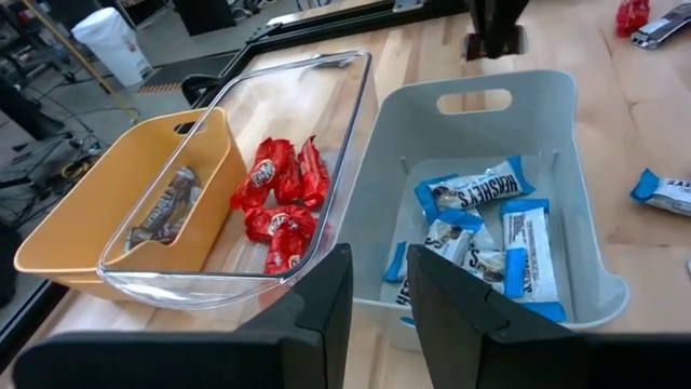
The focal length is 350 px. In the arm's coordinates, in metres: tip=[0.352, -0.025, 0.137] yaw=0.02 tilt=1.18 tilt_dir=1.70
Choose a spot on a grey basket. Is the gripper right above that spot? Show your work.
Grey basket: pixel (428, 144)
Where the gripper would land: below the picture
Gap right in the picture ≈ 0.036 m
Gap up in the picture ≈ 0.201 m
Picture right, in the arm's axes = (cos(yaw), sin(yaw)) = (cos(0.02), sin(0.02)) = (1.000, 0.020)
Picture up, in the arm's axes = (-sin(yaw), cos(yaw)) = (-0.020, 1.000)
Move = gap right × picture right + gap up × picture up = 0.036 × (1.000, 0.020) + 0.201 × (-0.020, 1.000) = (0.032, 0.202) m
Target = tip + move = (0.352, -0.025) + (0.032, 0.202) = (0.384, 0.177) m
Length of the move = √(0.032² + 0.202²) = 0.205 m
Lined up (within 0.02 m)? 0.205 ≥ 0.02, so no
